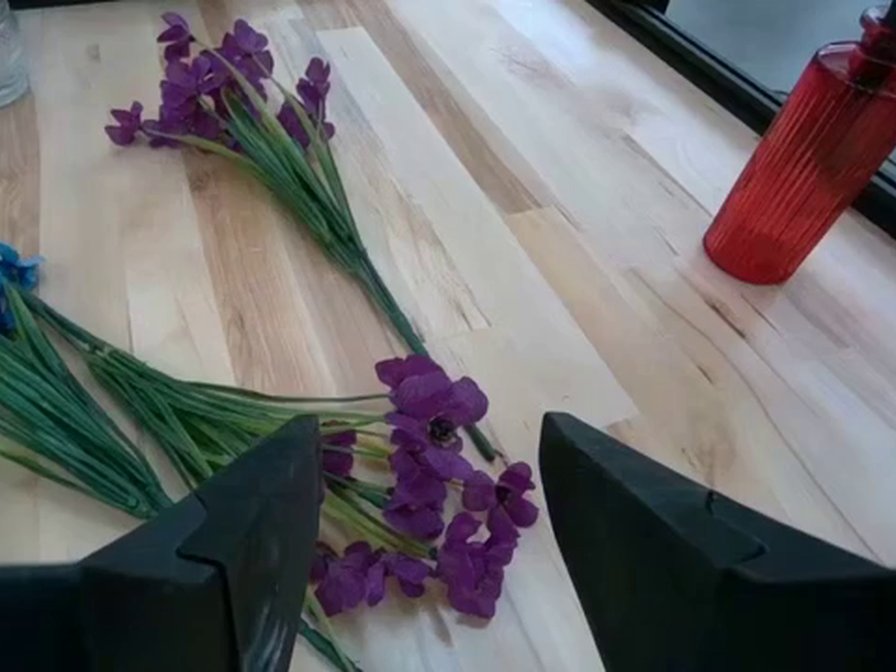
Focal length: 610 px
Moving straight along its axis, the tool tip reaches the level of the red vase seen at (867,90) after 18.8 centimetres.
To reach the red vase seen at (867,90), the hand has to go right.
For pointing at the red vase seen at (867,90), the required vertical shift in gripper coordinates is up.
